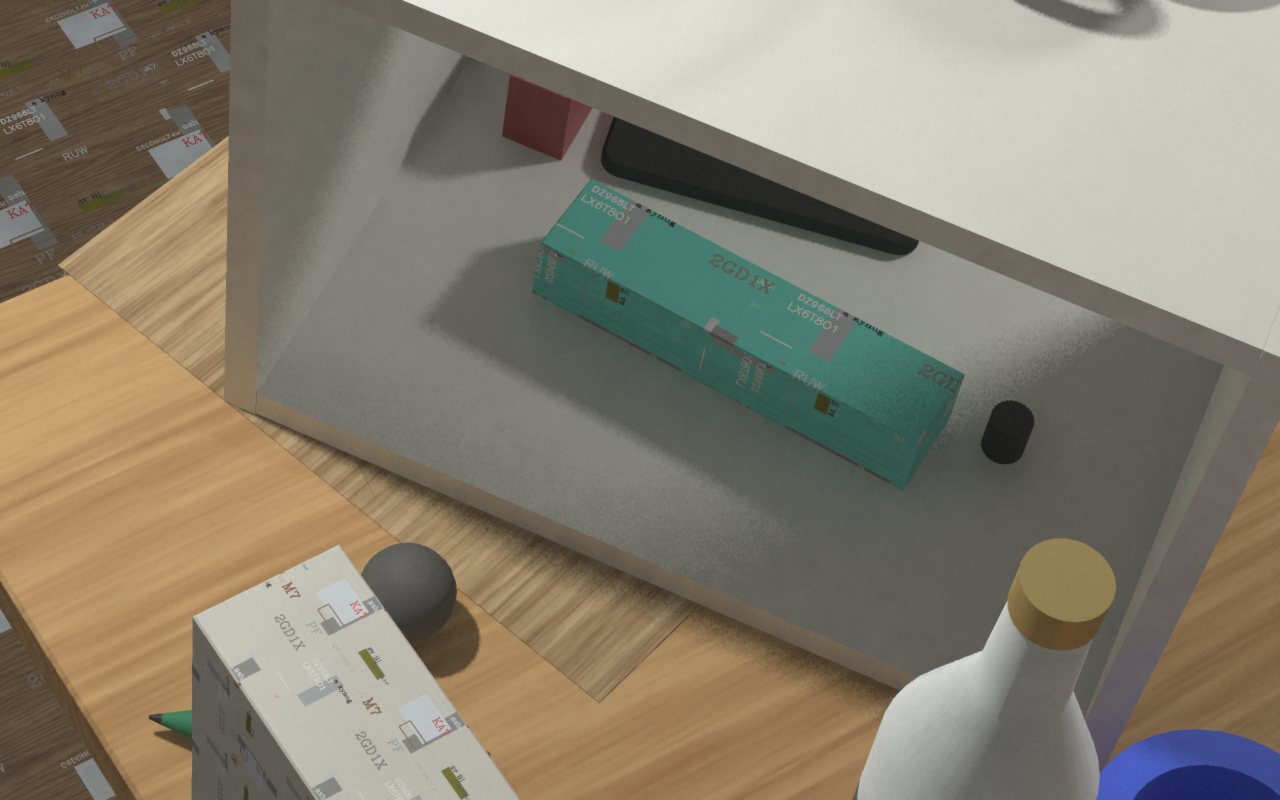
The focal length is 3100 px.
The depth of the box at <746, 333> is 130 cm.
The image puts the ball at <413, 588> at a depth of 122 cm.
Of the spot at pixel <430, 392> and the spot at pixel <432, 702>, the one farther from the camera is the spot at pixel <430, 392>.
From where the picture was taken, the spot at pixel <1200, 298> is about 104 cm away.
